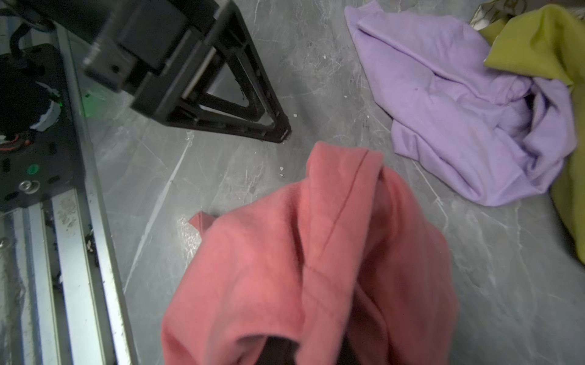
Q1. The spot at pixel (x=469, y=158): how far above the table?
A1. Roughly 4.3 centimetres

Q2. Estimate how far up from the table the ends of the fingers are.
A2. Roughly 10.8 centimetres

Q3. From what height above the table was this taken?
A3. Roughly 21.4 centimetres

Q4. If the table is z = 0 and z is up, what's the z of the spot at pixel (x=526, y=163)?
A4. Roughly 4.5 centimetres

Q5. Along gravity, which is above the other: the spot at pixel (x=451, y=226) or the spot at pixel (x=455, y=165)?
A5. The spot at pixel (x=455, y=165)

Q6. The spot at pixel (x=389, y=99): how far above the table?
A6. Roughly 2.4 centimetres

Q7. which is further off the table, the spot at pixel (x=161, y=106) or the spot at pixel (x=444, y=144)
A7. The spot at pixel (x=161, y=106)

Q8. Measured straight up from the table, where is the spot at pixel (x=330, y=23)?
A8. Roughly 0.0 centimetres

